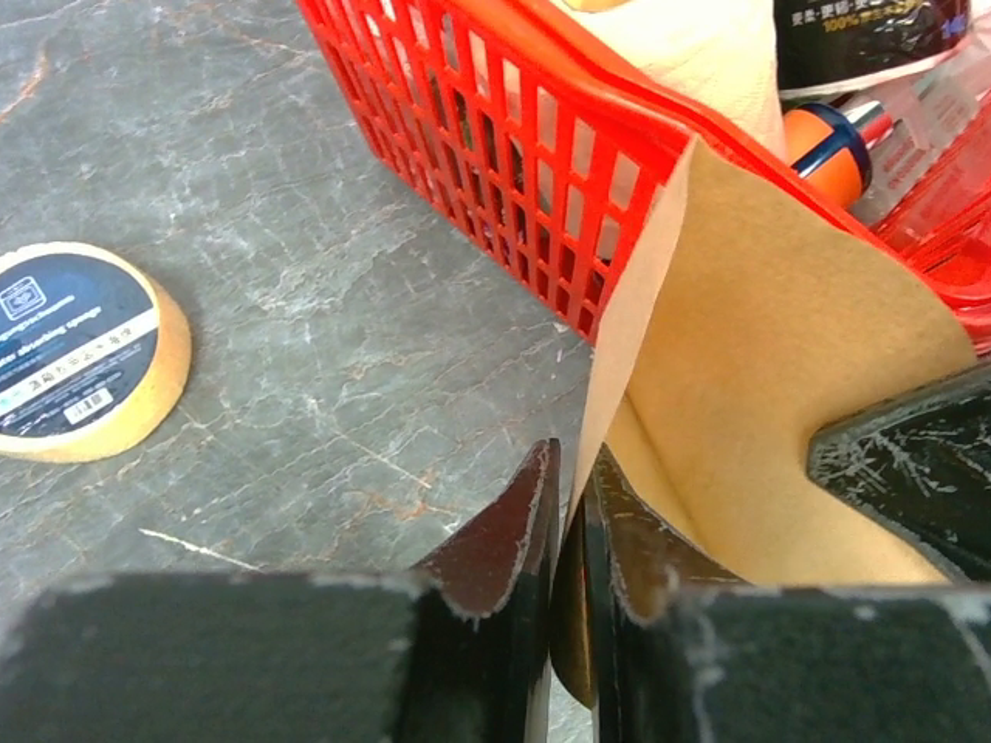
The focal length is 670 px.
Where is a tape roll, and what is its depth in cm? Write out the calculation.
Location: (54, 349)
Endpoints: (17, 457), (98, 249)
Apparent span = sqrt((98 - 17)^2 + (457 - 249)^2) = 223 px
Actual span: about 10.7 cm
Distance from the camera = focal length * actual span / apparent span = 670 * 10.7 / 223 = 32.1 cm
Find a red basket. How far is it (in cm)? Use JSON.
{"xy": [511, 116], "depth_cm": 23.4}
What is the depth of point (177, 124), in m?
0.408
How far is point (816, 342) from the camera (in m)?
0.140
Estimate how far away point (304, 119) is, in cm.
41.9
